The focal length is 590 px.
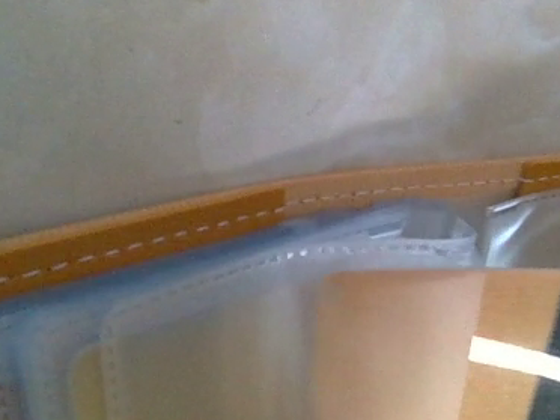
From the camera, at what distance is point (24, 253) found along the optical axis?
0.062m

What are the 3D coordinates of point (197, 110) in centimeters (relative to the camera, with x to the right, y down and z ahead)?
(-1.0, -1.2, 7.4)

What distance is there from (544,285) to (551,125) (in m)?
0.044

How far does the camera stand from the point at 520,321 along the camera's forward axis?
0.083 meters

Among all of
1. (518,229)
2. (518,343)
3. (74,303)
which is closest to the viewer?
(74,303)

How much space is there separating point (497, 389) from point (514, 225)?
32mm

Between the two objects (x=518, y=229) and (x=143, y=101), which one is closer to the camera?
(x=143, y=101)

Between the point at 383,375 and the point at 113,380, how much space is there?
0.137ft

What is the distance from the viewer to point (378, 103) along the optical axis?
88 millimetres

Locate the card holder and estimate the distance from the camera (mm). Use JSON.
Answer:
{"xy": [50, 259], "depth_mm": 64}

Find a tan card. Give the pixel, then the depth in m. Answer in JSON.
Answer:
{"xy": [502, 350], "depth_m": 0.086}

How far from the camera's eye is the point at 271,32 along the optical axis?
7.6 centimetres

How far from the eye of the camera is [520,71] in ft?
0.337

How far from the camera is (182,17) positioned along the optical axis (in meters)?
0.069

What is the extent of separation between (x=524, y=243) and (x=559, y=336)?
0.029 metres

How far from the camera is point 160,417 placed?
0.070 m

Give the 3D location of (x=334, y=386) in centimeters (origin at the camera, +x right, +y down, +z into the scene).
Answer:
(0.8, 2.7, 8.8)

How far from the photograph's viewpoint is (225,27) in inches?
2.84
